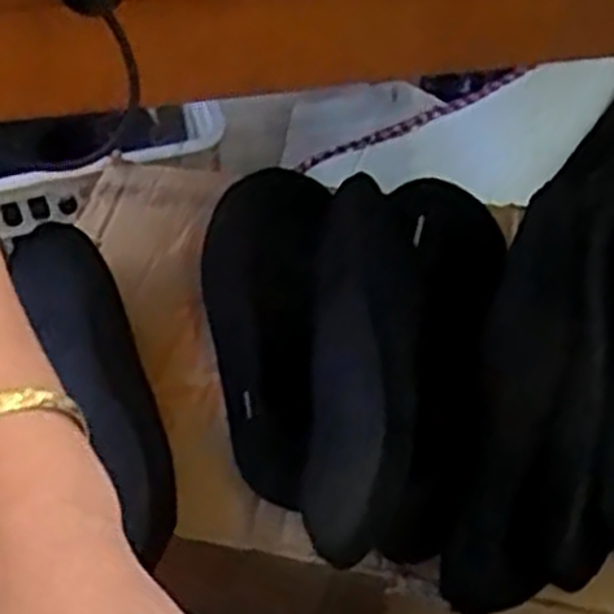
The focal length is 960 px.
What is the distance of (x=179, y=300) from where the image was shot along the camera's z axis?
0.699 m

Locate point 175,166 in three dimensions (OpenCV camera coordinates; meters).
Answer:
(-0.112, -0.119, 0.813)

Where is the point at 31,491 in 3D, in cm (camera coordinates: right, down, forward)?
(-8.1, 5.4, 28.5)

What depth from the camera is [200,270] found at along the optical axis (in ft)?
2.294

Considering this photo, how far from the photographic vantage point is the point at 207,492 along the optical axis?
621 millimetres

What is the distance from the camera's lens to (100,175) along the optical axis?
81.6 centimetres

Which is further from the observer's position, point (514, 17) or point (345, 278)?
point (345, 278)

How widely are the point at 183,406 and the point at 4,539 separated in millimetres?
372

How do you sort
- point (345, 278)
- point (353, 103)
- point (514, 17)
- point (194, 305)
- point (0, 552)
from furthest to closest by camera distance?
point (353, 103)
point (194, 305)
point (345, 278)
point (514, 17)
point (0, 552)

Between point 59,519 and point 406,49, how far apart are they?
1.255 feet

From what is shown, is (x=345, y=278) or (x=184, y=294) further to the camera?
(x=184, y=294)

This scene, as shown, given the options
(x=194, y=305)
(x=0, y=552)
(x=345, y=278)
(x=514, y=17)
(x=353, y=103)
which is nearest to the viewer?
(x=0, y=552)

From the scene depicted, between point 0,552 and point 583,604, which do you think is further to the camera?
point 583,604

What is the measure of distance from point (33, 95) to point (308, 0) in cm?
17.7

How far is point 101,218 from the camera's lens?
0.786 metres

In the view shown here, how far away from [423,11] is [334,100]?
0.673m

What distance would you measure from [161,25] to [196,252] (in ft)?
0.753

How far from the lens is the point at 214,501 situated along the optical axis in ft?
2.029

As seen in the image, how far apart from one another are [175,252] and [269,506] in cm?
22.1

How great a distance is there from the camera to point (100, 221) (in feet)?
2.578

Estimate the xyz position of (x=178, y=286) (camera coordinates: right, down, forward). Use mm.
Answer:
(-95, -16, 708)

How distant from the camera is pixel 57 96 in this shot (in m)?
0.580

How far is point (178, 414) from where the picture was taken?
2.124 ft
